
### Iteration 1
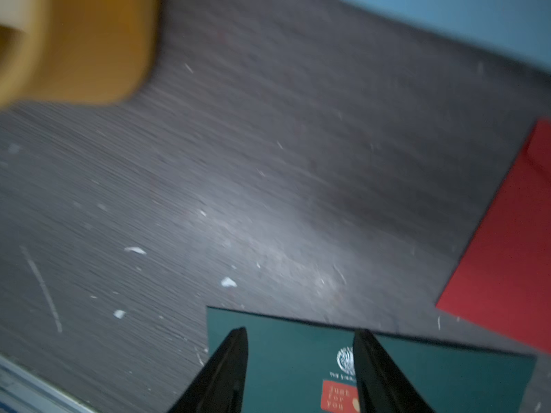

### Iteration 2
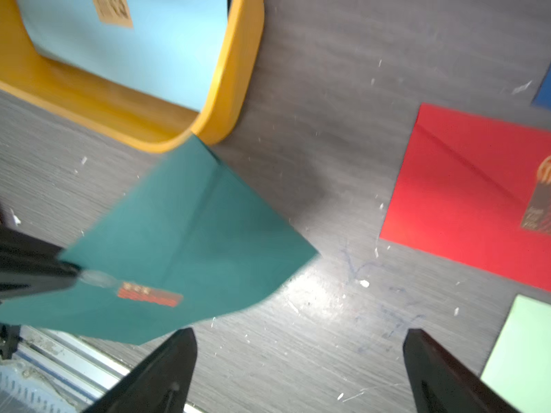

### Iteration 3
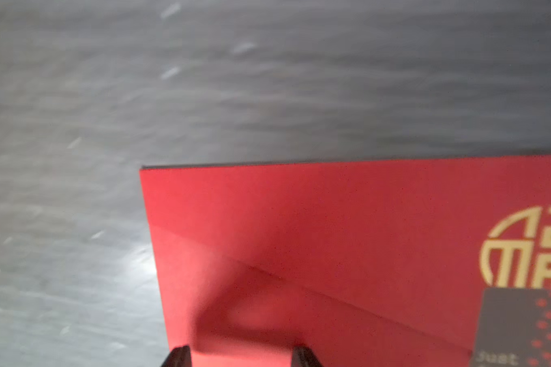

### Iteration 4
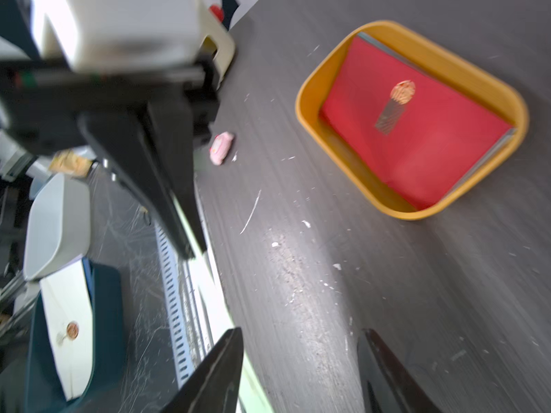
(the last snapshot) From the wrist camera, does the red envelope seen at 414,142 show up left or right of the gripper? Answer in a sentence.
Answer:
The lateral correction needed for the red envelope seen at 414,142 is to the right.
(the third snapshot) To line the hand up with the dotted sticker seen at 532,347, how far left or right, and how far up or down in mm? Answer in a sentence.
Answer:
The planar move that aligns the end effector with the dotted sticker seen at 532,347 is 77 mm to the right and 22 mm up.

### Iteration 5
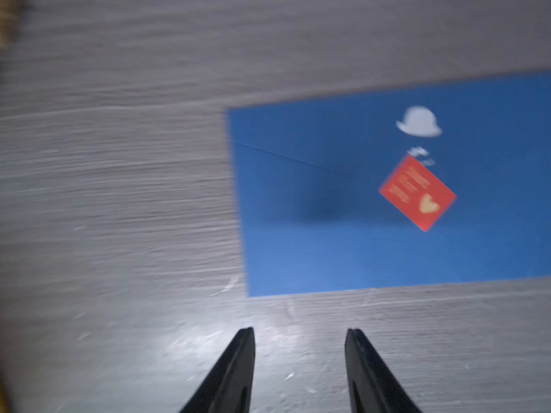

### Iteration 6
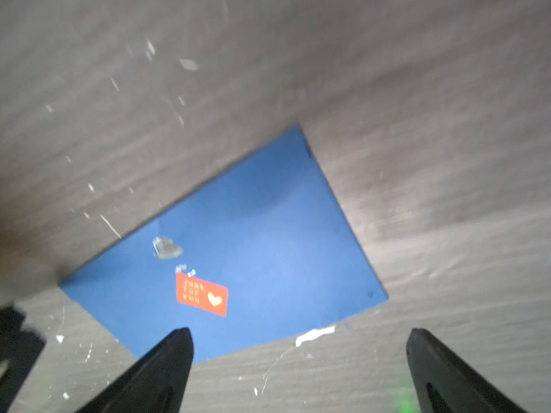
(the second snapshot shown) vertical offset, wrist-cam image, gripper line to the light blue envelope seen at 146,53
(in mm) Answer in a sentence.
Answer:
According to the wrist camera, the light blue envelope seen at 146,53 sits relative to the claw's center line at 109 mm up.
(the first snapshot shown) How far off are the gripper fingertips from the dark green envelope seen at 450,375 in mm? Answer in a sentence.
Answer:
The gap between the jaw tips and the dark green envelope seen at 450,375 is about 120 mm.
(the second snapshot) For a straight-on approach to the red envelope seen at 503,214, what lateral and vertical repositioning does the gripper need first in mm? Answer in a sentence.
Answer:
To aim the arm at the red envelope seen at 503,214, jog it 156 mm to the right and 1 mm up.
